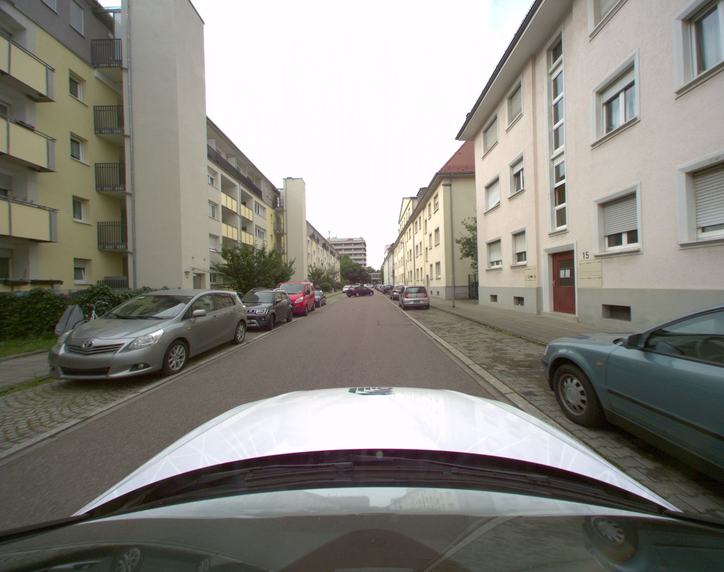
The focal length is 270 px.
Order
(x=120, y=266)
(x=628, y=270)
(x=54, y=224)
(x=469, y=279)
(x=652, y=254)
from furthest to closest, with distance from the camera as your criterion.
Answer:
(x=469, y=279)
(x=120, y=266)
(x=54, y=224)
(x=628, y=270)
(x=652, y=254)

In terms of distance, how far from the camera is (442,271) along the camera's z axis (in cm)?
2325

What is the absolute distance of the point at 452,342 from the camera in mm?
6877

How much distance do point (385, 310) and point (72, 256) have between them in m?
15.1

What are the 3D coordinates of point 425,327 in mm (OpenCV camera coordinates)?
(2076, 1496, 9586)

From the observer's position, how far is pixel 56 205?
11.4 metres

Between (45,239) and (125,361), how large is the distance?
10.7m

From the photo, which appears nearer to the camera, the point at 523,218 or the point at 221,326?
the point at 221,326

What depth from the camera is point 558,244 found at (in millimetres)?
9338

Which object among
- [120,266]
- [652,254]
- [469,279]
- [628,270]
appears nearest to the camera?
[652,254]

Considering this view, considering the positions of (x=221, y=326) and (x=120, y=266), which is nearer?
(x=221, y=326)

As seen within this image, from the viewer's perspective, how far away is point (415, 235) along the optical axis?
36.6 meters

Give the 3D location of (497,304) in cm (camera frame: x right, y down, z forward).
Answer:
(657, 99, 1368)

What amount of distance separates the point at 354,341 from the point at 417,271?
30045 mm

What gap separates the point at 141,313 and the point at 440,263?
70.7 feet

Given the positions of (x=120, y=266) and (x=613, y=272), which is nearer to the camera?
(x=613, y=272)

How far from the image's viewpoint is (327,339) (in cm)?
775

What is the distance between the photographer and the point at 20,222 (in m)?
9.53

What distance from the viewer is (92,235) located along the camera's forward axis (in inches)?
504

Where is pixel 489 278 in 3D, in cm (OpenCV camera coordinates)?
(662, -34, 1468)

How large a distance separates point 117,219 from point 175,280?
16.6 feet

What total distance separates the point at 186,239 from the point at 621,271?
662 inches

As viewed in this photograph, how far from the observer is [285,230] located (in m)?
37.2
